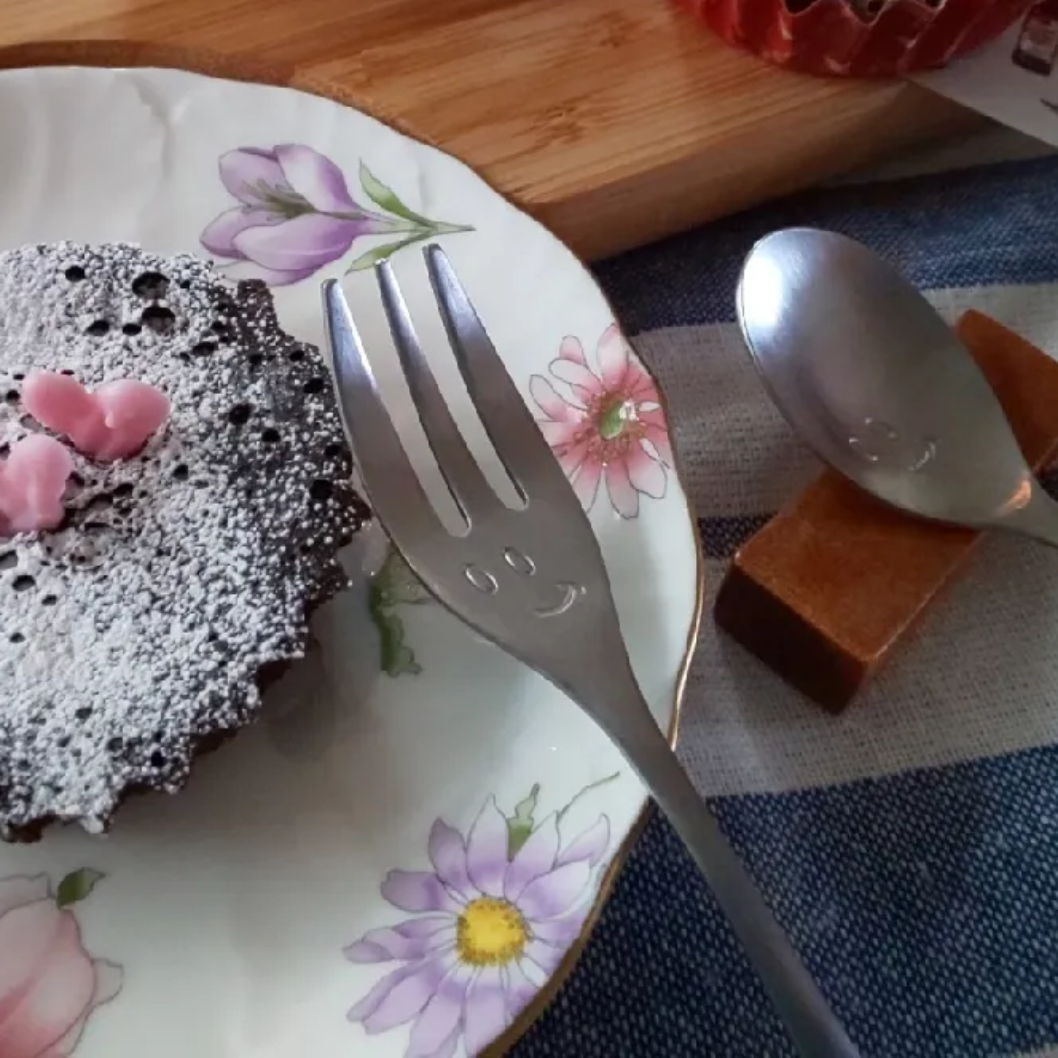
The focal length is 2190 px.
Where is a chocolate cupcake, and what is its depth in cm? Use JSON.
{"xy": [13, 540], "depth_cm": 23.5}
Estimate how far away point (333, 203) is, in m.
0.27
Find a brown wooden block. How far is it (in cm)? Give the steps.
Position in the image: (873, 548)
Edge pixels: (765, 663), (1055, 360)
Size in the image = sqrt((1055 - 765)**2 + (663 - 360)**2) = 419 px
Actual size ~ 4.5 cm
Distance from the camera = focal length * actual size / size in the image = 2190 * 4.5 / 419 = 23.5 cm
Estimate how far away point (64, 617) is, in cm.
23.1
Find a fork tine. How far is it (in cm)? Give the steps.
Position in the image: (375, 431)
Edge pixels: (324, 284), (413, 539)
Size in the image = sqrt((413 - 324)**2 + (539 - 284)**2) = 270 px
Actual size ~ 2.9 cm
Distance from the camera = focal length * actual size / size in the image = 2190 * 2.9 / 270 = 23.5 cm
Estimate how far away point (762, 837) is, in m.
0.23
